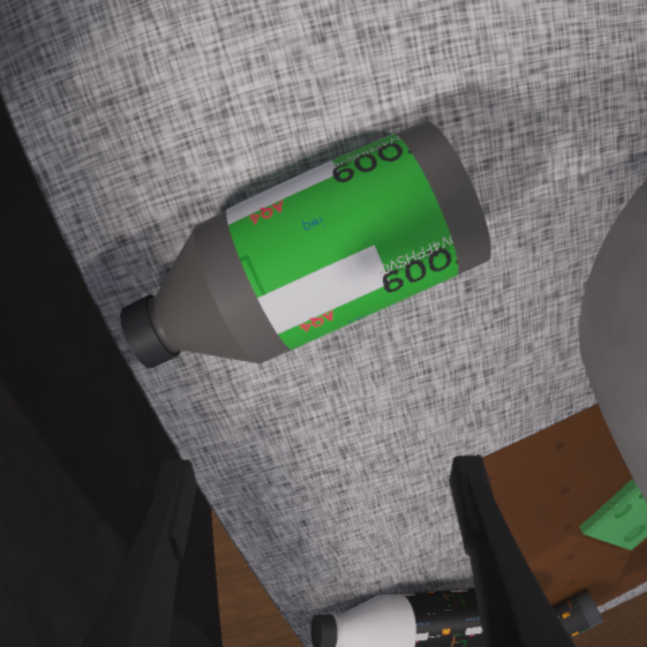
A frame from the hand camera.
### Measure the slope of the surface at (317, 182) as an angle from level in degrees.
78

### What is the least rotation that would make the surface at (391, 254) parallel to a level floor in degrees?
7

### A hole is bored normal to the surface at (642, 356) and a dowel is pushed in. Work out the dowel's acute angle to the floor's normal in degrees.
84

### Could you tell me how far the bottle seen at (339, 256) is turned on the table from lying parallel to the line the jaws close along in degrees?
22

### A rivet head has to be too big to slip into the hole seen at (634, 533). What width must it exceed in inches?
1.0

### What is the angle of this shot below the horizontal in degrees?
56

